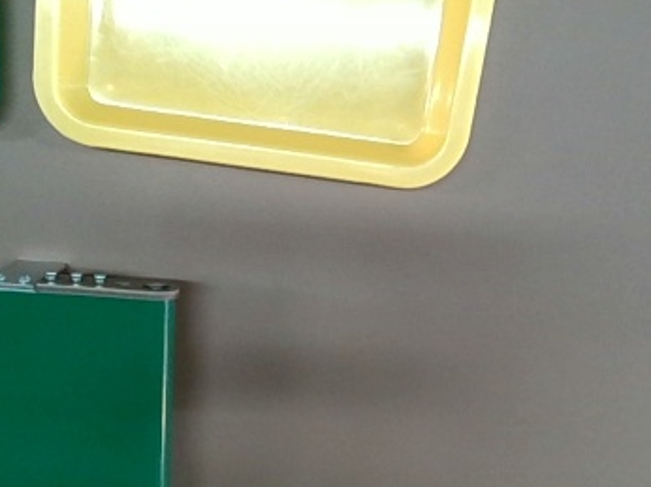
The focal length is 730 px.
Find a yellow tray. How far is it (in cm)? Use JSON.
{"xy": [262, 14], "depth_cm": 45.0}
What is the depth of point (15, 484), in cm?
45.9
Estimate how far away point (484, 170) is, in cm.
47.9
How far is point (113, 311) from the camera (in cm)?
43.3
